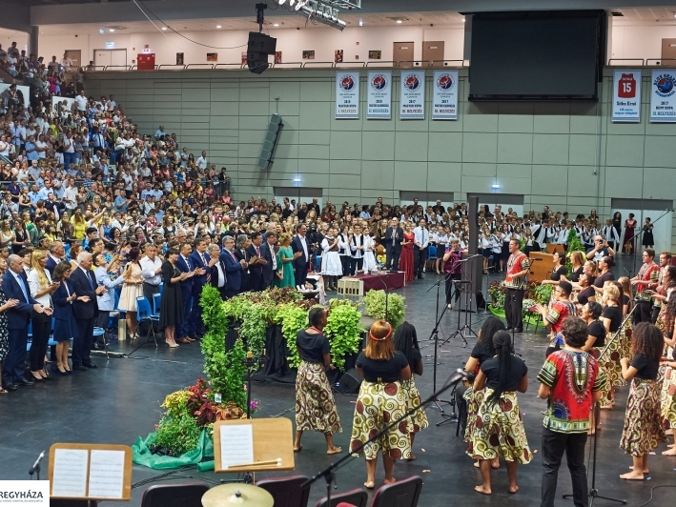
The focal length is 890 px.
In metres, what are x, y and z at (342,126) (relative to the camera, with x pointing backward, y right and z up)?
(-32.06, 0.17, 4.61)

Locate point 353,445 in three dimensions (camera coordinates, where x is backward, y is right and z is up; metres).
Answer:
(-7.96, 0.14, -1.73)

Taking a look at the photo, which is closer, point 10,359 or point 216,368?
point 216,368

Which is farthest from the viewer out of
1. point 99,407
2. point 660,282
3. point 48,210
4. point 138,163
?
point 138,163

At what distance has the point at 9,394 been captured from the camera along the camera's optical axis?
1077cm

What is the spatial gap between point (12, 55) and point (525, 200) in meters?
17.6

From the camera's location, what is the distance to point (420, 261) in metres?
23.6

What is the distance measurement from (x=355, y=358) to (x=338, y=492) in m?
3.28

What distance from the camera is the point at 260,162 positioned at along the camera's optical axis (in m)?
32.9

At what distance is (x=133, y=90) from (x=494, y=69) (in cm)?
1409

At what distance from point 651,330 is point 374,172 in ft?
80.6

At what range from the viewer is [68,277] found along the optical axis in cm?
1155

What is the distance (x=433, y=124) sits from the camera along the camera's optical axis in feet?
102

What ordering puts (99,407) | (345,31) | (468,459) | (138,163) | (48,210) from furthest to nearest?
(345,31) > (138,163) > (48,210) > (99,407) > (468,459)

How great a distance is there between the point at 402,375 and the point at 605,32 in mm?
24022

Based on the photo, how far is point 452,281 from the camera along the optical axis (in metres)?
14.9

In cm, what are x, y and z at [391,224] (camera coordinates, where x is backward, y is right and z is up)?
(-2310, 139, 76)

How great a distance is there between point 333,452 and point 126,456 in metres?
3.62

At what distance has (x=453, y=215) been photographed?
1068 inches

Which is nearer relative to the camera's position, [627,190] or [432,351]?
[432,351]

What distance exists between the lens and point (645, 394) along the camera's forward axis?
8086 mm

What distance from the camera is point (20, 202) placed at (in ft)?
65.4

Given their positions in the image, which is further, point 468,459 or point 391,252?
point 391,252
